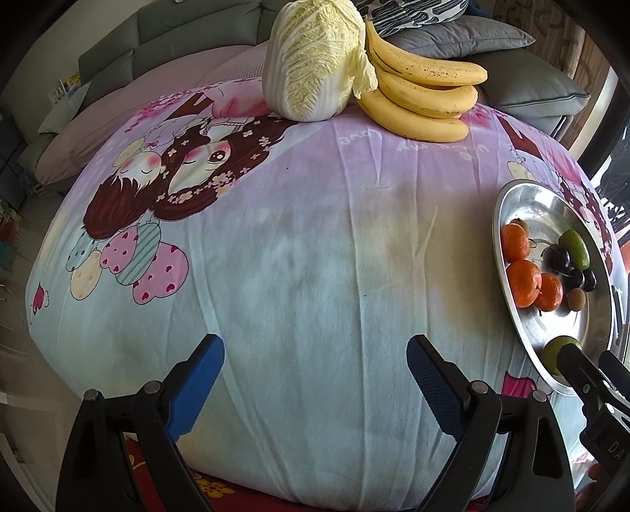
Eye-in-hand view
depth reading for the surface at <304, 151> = 23.5 centimetres
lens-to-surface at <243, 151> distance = 24.6 centimetres
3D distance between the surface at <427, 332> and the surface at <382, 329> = 3.4 centimetres
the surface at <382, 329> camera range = 15.9 centimetres
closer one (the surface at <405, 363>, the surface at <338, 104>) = the surface at <405, 363>
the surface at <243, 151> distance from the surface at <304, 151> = 7.4 centimetres
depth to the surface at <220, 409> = 14.1 centimetres
